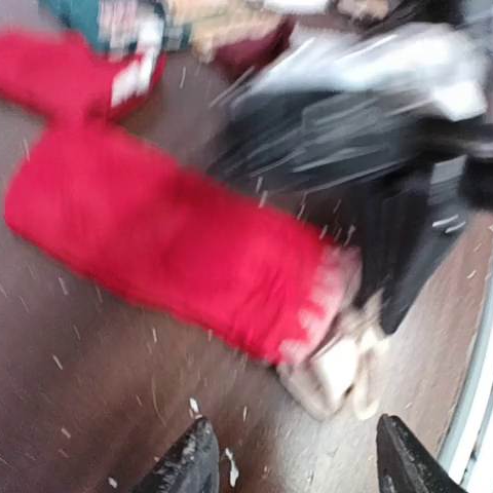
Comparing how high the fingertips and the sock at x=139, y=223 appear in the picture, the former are lower.
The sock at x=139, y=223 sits 5 in from the gripper's fingertips.
